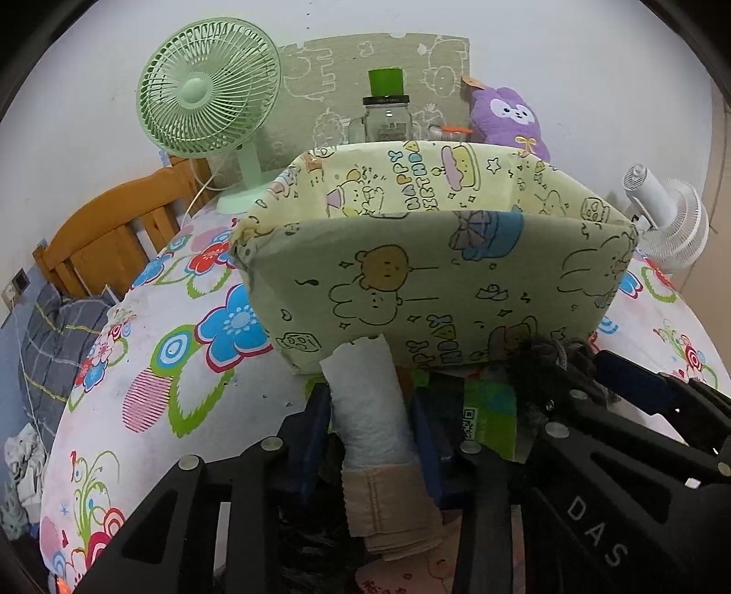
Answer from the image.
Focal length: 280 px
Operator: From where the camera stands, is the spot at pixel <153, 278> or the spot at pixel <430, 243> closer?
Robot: The spot at pixel <430, 243>.
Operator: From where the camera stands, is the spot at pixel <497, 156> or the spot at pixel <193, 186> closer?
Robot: The spot at pixel <497, 156>.
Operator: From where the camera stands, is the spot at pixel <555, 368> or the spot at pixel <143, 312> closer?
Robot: The spot at pixel <555, 368>.
